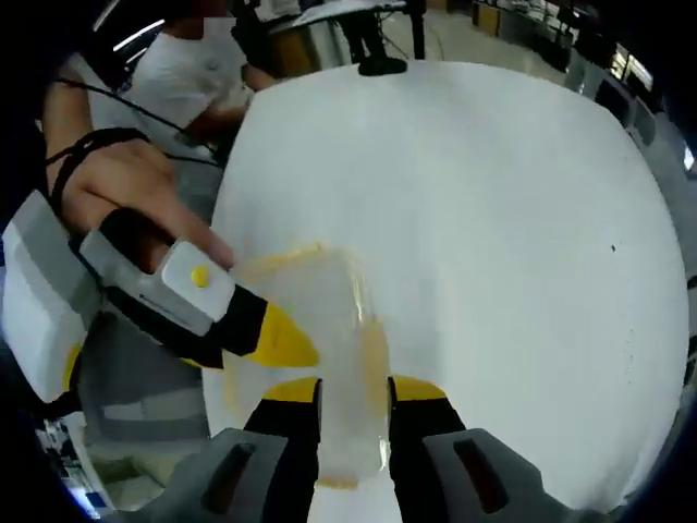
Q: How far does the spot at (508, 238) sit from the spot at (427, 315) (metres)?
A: 0.126
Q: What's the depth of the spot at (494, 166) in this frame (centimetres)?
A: 23.6
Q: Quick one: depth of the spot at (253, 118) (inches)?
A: 14.2
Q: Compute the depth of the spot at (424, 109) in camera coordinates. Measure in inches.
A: 11.3
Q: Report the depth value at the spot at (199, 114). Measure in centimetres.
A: 49.0
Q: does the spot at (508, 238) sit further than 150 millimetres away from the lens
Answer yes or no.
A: yes
